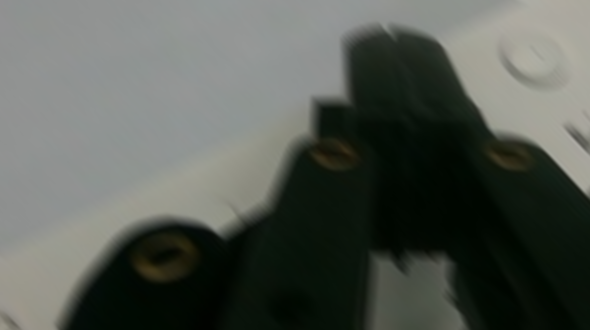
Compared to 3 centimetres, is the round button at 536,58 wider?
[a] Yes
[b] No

b

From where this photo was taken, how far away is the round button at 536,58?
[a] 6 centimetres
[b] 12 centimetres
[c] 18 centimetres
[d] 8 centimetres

b

